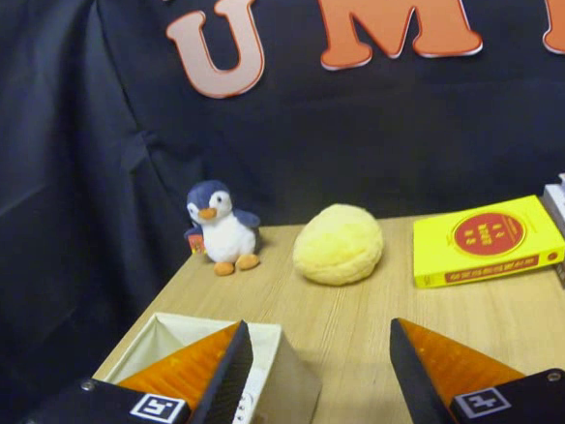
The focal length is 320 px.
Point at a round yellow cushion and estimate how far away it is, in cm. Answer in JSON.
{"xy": [339, 244], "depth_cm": 51.5}
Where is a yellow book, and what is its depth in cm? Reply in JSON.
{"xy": [488, 240], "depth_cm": 48.3}
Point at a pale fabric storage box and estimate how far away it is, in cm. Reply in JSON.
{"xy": [278, 408], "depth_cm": 22.9}
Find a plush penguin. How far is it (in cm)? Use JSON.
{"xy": [221, 227], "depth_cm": 64.5}
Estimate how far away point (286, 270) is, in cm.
63.2
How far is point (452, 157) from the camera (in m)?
0.675
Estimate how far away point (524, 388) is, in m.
0.062
